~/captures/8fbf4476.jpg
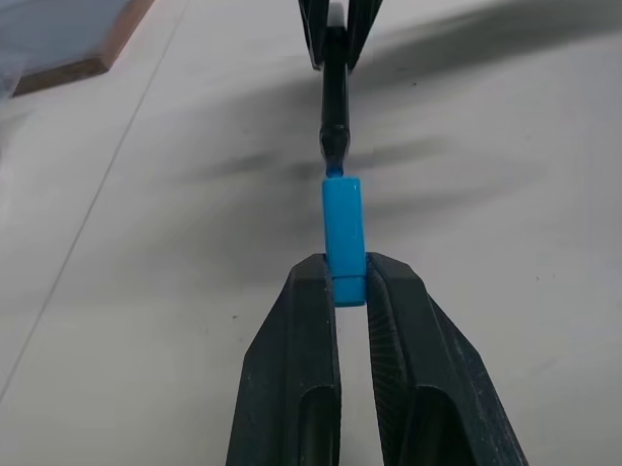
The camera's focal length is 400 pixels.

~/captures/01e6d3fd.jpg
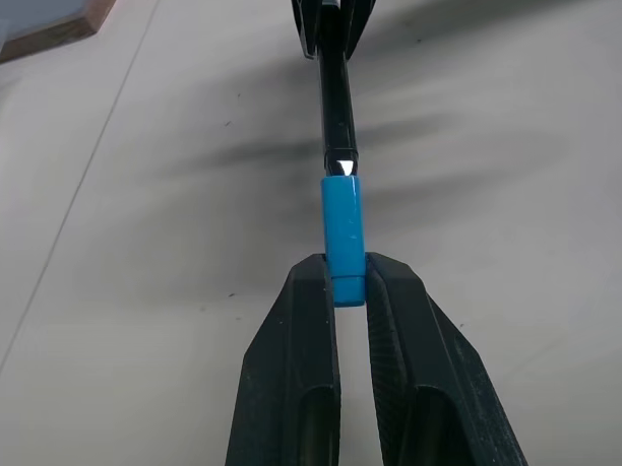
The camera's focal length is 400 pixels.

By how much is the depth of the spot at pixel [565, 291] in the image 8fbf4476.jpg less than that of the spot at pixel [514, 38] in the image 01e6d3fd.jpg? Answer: 2.6 in
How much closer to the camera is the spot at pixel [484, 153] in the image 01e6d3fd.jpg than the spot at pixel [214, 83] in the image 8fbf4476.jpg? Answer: 5.4 in
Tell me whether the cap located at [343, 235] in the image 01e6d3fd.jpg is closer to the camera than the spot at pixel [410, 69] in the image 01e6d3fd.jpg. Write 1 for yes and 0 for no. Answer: 1
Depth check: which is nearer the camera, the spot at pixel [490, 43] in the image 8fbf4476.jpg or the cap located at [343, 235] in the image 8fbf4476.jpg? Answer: the cap located at [343, 235] in the image 8fbf4476.jpg
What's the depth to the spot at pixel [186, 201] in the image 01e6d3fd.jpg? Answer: about 8.6 in
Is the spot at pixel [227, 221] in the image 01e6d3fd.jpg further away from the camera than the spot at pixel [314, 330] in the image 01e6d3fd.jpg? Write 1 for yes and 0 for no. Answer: 1
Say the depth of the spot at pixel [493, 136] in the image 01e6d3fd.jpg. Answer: about 7.1 in
